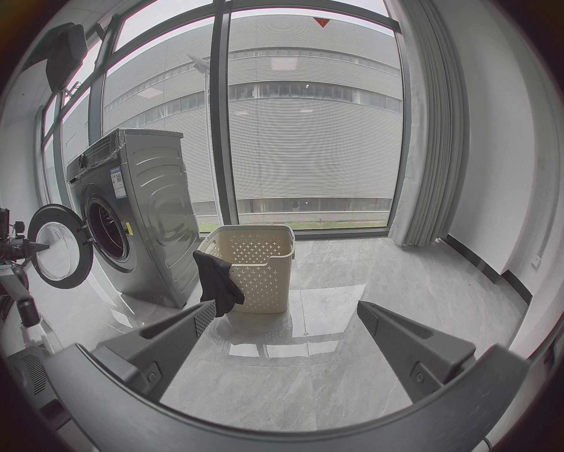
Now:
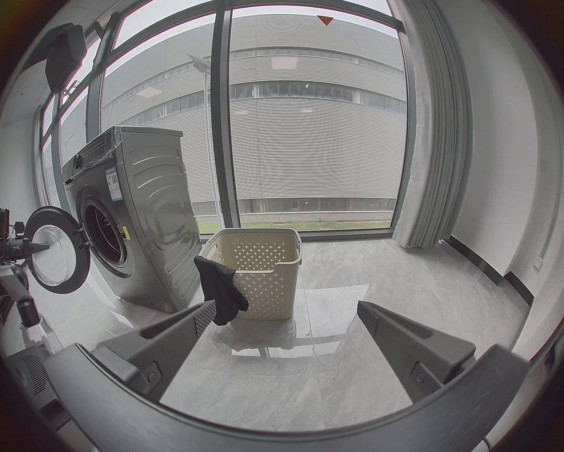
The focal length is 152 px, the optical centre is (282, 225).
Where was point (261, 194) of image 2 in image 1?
[261, 194]
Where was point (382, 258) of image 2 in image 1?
[378, 255]
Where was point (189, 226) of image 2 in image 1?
[189, 224]
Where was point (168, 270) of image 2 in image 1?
[169, 264]
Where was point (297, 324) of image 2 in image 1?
[292, 318]
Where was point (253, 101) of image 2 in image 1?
[253, 102]
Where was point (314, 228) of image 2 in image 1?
[313, 227]
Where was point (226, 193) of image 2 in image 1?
[225, 193]
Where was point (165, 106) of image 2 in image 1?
[166, 106]
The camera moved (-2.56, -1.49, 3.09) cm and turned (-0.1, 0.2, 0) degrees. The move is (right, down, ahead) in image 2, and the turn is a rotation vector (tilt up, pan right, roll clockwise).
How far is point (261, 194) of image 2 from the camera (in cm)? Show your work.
In image 1: (261, 194)
Lens distortion: small
With the camera's turn undone = (261, 194) rotated by (0.1, -0.2, 0) degrees = (260, 194)
Parallax in x = 260 − 261 = -1 px, too small to triangulate
Depth ≈ 116.8 cm
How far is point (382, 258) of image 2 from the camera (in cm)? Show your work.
In image 1: (378, 255)
Lens distortion: too large to triangulate
Depth ≈ 100.4 cm
